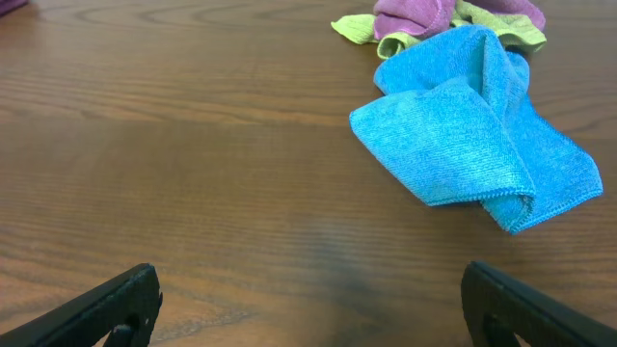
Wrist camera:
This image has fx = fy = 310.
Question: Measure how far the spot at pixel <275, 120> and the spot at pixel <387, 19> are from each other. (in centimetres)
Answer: Approximately 17 centimetres.

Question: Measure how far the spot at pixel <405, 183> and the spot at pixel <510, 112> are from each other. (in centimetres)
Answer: Approximately 11 centimetres.

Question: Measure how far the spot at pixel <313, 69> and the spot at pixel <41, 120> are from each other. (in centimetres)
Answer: Approximately 31 centimetres.

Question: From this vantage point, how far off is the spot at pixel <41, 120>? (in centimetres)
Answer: Estimated at 34 centimetres.

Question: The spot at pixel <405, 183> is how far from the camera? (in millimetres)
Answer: Approximately 256 millimetres.

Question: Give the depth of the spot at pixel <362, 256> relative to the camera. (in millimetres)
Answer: Maybe 228 millimetres.

